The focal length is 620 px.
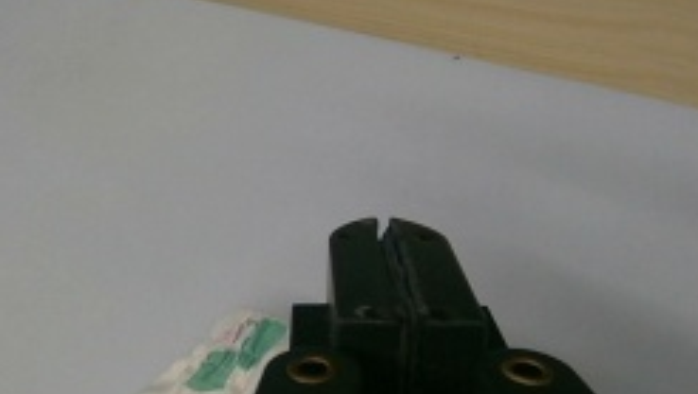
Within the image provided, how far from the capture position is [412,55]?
0.238m

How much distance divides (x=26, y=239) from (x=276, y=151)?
11.0 centimetres

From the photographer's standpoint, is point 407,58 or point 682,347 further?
point 407,58

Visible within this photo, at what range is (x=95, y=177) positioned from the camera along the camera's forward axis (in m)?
0.253

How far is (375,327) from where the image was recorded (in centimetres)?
7.9

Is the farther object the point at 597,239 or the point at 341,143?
the point at 341,143

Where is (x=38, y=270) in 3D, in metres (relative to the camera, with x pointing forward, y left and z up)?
(0.231, 0.120, -0.028)

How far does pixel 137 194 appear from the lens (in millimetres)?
239

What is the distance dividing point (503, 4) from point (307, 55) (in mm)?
89

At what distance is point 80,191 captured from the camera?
0.822ft

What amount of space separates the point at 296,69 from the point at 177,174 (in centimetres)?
6.4

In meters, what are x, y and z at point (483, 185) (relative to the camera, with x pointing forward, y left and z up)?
(0.194, -0.041, 0.003)

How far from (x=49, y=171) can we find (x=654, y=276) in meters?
0.237

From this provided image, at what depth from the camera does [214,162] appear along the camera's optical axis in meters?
0.236

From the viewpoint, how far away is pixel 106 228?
233mm

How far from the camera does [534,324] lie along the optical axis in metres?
0.163

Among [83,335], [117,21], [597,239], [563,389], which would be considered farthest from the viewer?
[117,21]

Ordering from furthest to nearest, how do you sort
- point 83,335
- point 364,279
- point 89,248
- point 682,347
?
point 89,248, point 83,335, point 682,347, point 364,279

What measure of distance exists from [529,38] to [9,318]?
0.752 feet

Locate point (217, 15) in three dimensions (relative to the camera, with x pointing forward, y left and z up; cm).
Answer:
(29.3, 6.3, 8.6)

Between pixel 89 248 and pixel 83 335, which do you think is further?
pixel 89 248

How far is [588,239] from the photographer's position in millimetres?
173

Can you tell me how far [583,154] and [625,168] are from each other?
0.013 meters
